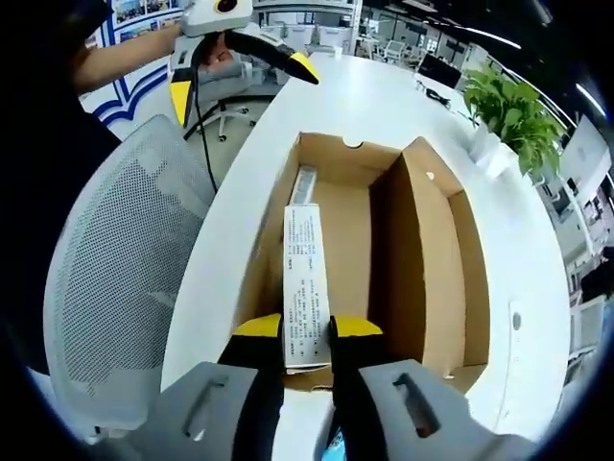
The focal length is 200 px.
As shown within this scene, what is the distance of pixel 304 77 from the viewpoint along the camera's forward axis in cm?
19.1

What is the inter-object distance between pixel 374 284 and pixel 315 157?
0.665ft

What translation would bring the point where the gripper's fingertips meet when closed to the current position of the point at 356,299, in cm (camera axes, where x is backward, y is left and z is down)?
(-11.0, -4.9, 3.5)

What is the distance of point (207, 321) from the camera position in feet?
0.701

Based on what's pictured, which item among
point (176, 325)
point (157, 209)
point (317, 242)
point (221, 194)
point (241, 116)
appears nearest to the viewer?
point (317, 242)

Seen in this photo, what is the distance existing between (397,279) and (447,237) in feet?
0.365

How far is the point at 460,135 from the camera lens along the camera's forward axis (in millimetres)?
523

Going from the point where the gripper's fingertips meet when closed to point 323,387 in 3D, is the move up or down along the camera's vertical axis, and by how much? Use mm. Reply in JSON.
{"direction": "down", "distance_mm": 72}

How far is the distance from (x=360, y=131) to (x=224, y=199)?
1.134 ft

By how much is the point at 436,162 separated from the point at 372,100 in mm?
443

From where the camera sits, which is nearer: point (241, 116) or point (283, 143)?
point (283, 143)

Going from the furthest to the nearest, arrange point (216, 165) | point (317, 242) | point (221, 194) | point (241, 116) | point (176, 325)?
1. point (241, 116)
2. point (216, 165)
3. point (221, 194)
4. point (176, 325)
5. point (317, 242)

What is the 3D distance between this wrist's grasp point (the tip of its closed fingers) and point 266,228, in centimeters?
9.5

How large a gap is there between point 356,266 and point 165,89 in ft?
6.294

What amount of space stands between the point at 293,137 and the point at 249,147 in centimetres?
9.4

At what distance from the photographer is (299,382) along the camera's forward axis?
12.9 centimetres

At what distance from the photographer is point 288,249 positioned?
139 mm

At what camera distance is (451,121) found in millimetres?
580

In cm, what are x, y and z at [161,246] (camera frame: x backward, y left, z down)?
(-26.4, 23.7, 3.1)

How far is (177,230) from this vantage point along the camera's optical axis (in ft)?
0.988

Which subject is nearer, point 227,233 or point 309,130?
point 227,233

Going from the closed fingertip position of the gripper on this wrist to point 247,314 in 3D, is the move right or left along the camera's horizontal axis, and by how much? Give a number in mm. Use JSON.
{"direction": "left", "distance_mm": 63}

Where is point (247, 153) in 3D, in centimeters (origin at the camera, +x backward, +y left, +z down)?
(-37.2, 12.0, -14.8)

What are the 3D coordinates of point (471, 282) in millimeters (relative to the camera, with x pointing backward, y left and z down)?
(-222, -246, 84)

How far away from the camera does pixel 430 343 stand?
0.134 m

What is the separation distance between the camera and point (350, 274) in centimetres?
25.4

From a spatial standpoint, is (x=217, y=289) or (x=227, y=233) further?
(x=227, y=233)
